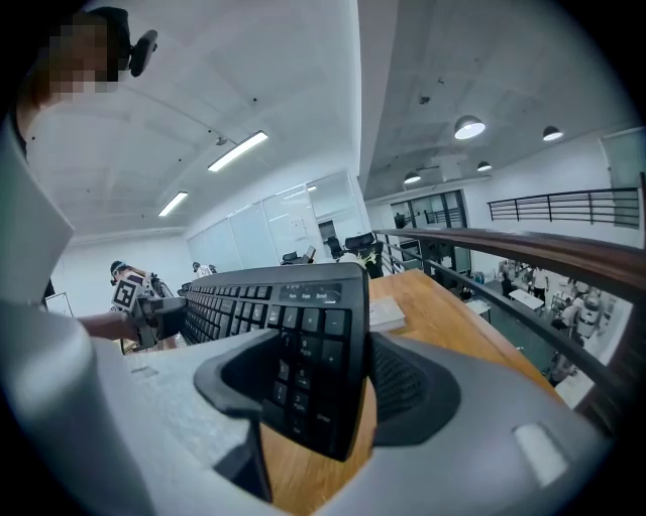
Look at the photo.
Question: Which is closer to the camera if you compare pixel (237, 179) and pixel (301, 293)?
Answer: pixel (301, 293)

Question: distance between pixel (449, 217) and the keyboard @ (302, 343) (metres)? Number only.
Answer: 6.82

Question: Estimate the distance from the camera to the keyboard @ (302, 343). Report lengths in metres. Number only.
Answer: 0.10

Question: Please verify whether the lens is less than 1.6 m from pixel (412, 151).
Answer: Nope.

Question: Checking: how far is pixel (263, 263) from pixel (237, 179) (metres)? Number only.
Answer: 2.23

Question: need distance pixel (235, 175) to pixel (260, 278)
Report lengths in metres. Number only.
Answer: 4.22

